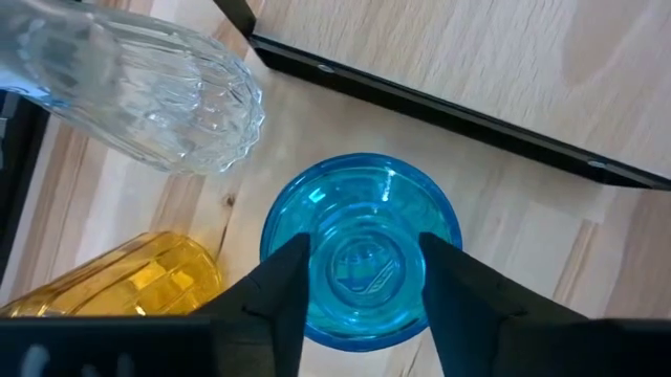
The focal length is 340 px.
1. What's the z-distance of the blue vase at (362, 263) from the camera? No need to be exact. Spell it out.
ten centimetres
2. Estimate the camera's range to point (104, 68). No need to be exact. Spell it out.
ten centimetres
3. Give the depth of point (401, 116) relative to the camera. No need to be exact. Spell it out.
nineteen centimetres
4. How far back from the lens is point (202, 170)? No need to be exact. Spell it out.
sixteen centimetres
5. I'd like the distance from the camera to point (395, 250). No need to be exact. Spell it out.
ten centimetres
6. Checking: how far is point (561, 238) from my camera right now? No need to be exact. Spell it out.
nineteen centimetres
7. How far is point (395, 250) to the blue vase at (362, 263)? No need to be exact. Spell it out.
one centimetre
